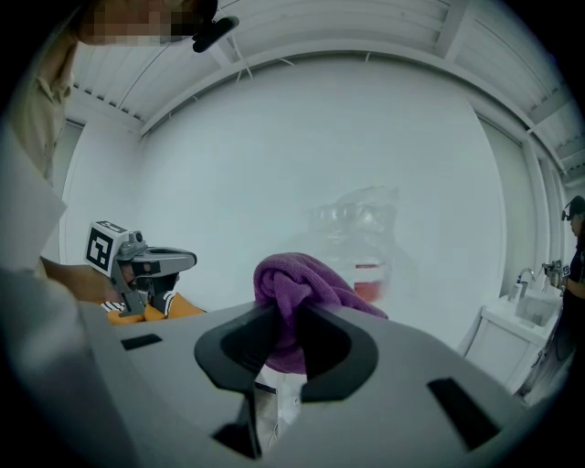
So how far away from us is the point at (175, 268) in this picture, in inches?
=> 7.0 in, roughly.
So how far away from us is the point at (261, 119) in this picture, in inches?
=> 30.6 in, roughly.
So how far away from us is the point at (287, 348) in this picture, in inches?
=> 3.9 in, roughly.
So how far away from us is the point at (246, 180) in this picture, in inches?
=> 30.1 in, roughly.
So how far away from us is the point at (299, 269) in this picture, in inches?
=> 3.8 in, roughly.
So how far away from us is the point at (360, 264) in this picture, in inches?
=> 12.2 in, roughly.
